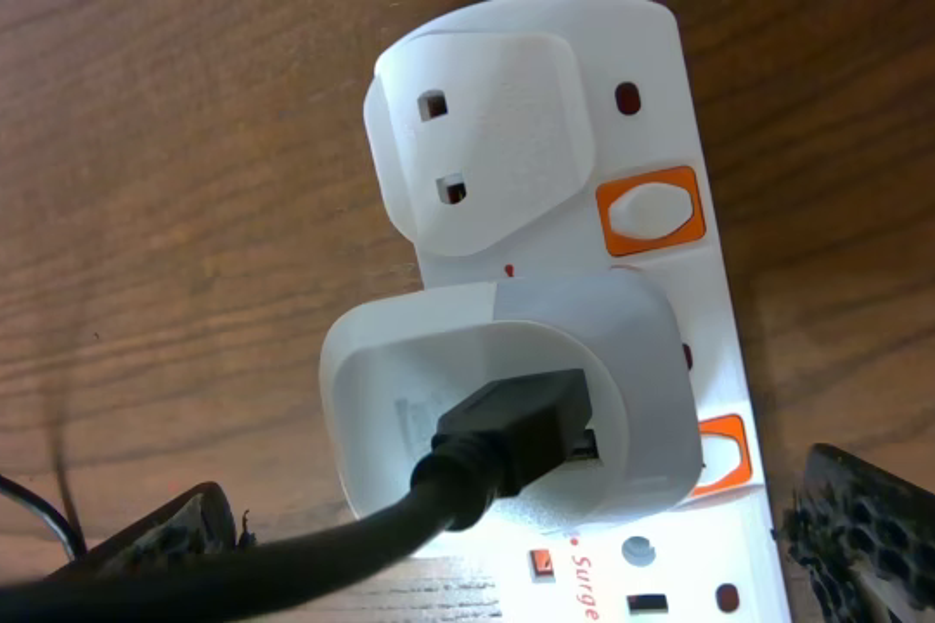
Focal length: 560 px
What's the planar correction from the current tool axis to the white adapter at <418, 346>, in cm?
left 1.3 centimetres; up 2.6 centimetres

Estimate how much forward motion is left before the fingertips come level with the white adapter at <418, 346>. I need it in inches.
~0.5 inches

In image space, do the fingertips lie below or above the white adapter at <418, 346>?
below

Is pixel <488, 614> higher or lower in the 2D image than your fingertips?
lower

